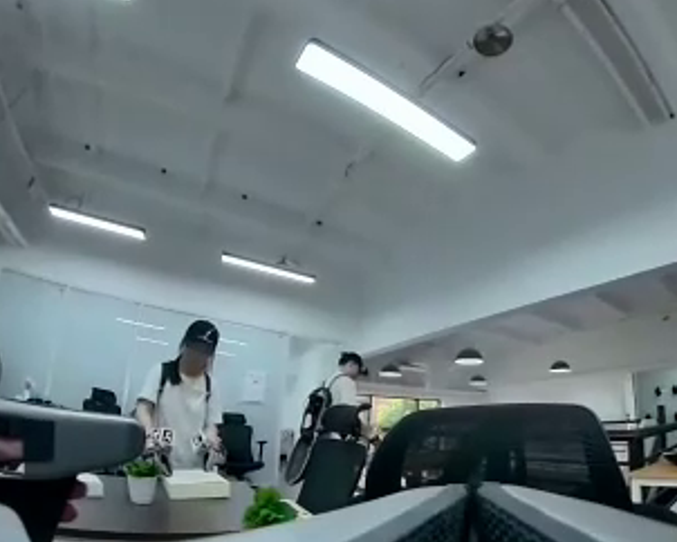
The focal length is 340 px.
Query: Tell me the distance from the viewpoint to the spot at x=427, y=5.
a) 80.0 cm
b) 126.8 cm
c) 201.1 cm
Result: c) 201.1 cm
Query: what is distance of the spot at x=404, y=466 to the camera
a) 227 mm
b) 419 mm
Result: b) 419 mm
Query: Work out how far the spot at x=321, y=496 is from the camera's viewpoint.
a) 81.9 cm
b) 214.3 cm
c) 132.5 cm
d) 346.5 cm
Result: c) 132.5 cm
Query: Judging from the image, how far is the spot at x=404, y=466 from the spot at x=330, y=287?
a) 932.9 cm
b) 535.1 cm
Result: b) 535.1 cm
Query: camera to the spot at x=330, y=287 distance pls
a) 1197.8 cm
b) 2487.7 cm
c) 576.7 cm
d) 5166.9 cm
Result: c) 576.7 cm
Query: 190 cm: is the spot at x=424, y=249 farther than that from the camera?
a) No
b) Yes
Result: b) Yes
